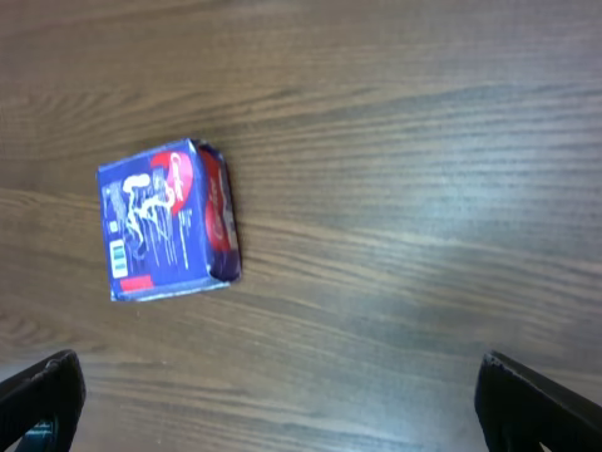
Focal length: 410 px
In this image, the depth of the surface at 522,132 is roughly 307mm.
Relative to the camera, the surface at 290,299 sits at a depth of 368mm.
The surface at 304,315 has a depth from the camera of 363mm.
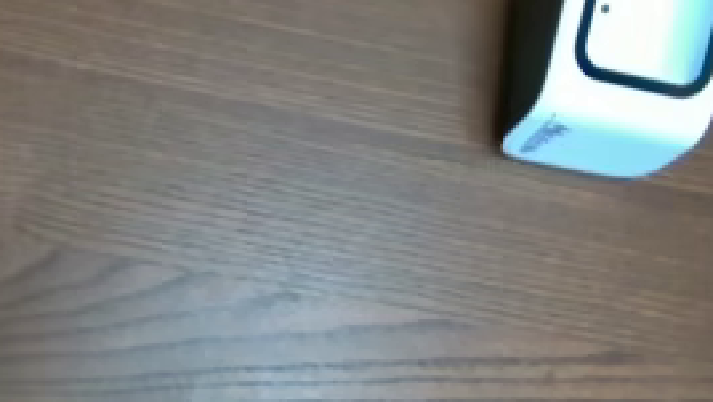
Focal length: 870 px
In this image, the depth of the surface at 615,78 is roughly 427mm.
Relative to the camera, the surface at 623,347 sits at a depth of 472mm.
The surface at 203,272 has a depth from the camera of 412mm.
